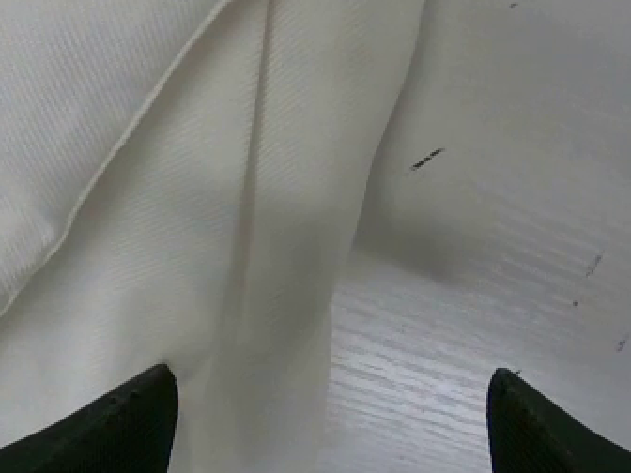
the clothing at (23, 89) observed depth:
13.4 cm
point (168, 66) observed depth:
13.3 cm
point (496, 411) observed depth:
13.3 cm
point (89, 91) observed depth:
13.4 cm
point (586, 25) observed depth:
14.8 cm
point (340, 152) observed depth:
14.8 cm
